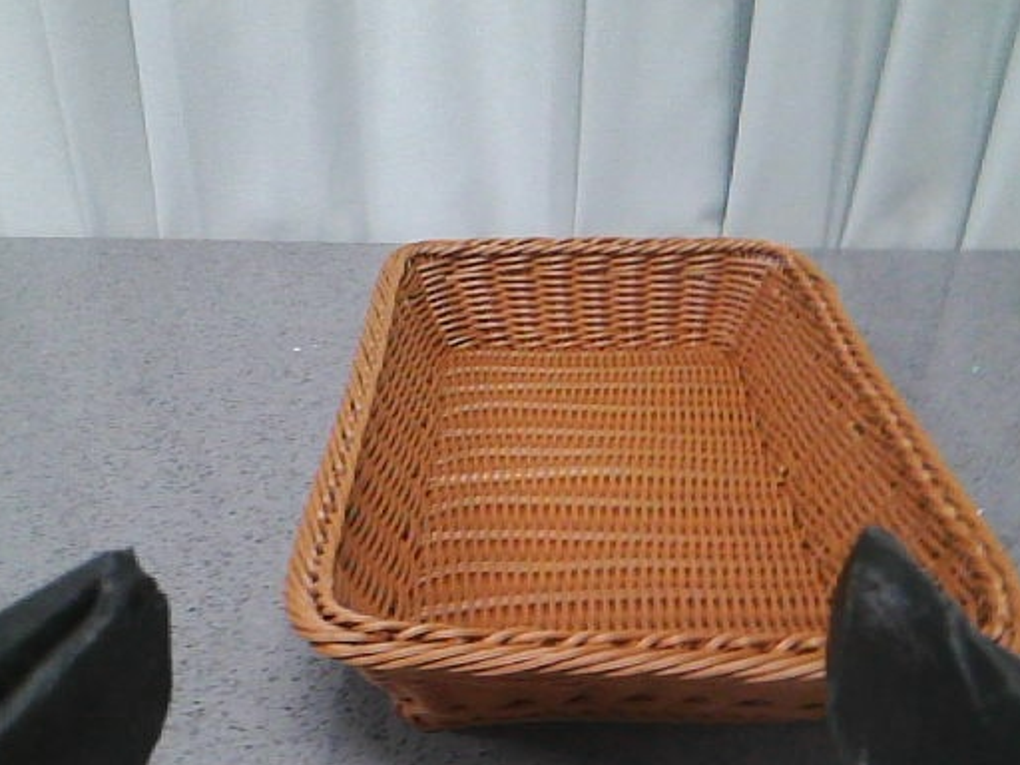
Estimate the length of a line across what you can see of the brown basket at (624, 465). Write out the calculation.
Actual size: about 24.4 cm
Opposite edges: (313, 487), (950, 474)
Size in pixels = sqrt((950 - 313)^2 + (487 - 474)^2) = 637 px
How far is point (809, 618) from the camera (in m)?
0.388
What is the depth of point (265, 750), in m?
0.341
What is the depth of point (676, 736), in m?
0.350
